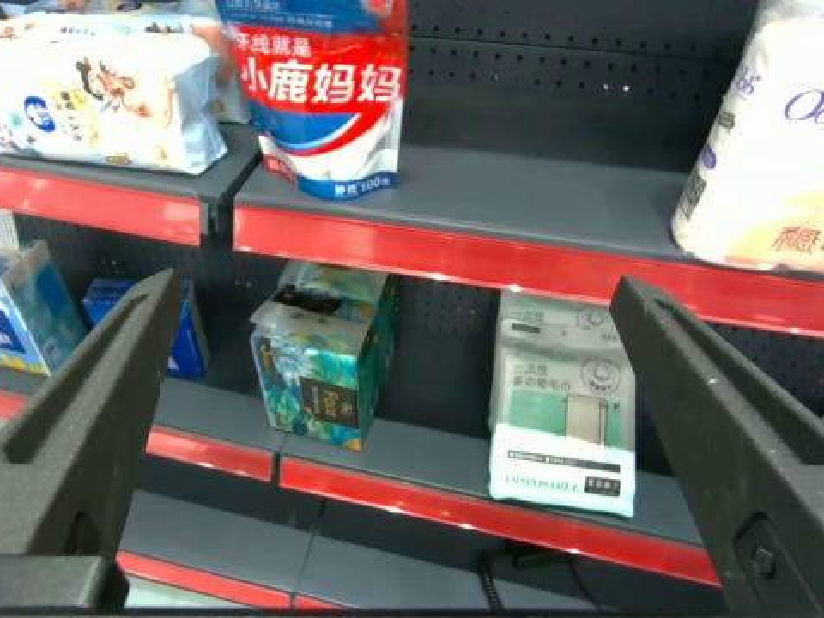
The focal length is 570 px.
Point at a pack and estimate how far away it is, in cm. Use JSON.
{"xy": [318, 48], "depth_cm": 42.6}
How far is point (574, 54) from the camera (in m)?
0.608
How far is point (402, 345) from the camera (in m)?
0.868
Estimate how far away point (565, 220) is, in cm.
46.4
